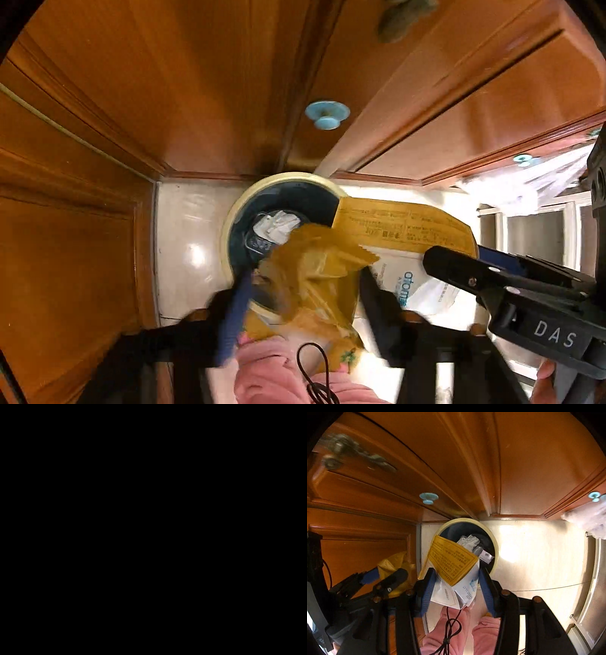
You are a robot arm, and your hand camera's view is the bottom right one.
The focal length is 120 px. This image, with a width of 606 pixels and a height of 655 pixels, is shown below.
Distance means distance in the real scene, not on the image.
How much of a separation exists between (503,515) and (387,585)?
1.431 feet

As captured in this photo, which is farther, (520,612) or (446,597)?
(446,597)

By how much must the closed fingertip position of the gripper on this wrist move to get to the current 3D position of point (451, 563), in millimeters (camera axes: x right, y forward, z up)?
(-6, -6, 12)

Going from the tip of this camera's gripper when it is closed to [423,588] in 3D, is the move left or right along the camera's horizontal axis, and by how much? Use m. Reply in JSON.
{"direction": "left", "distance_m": 0.028}

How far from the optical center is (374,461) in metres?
0.075

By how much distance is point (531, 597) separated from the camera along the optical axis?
18.99 inches

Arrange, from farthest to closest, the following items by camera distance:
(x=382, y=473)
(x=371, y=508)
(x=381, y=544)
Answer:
(x=381, y=544) → (x=371, y=508) → (x=382, y=473)

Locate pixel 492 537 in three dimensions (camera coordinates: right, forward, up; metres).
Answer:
(0.111, 0.340, 0.011)

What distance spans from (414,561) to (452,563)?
0.571 metres

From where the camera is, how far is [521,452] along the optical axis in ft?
0.295

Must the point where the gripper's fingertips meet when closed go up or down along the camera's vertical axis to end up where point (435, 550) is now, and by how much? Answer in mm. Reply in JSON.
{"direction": "up", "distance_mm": 24}

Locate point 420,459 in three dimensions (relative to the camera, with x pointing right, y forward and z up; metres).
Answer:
(-0.044, 0.107, 0.098)

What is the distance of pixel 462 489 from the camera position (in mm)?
203

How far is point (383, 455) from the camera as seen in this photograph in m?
0.072

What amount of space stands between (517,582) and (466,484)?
1.791ft

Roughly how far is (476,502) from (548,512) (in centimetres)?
27.7

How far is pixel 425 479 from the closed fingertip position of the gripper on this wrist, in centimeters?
13.0

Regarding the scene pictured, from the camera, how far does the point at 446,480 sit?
0.169m

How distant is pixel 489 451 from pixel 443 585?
167 mm

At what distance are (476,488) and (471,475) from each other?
0.152 ft

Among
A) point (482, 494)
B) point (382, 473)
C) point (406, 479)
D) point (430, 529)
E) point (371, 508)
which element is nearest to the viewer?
point (382, 473)

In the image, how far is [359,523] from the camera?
0.310 meters

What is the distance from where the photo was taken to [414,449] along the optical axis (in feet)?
0.290

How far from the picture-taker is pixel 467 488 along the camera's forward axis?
0.656 feet

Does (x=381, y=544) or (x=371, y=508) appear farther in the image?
(x=381, y=544)

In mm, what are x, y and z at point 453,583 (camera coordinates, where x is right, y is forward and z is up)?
(-3, 109, -43)

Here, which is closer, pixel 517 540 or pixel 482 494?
pixel 482 494
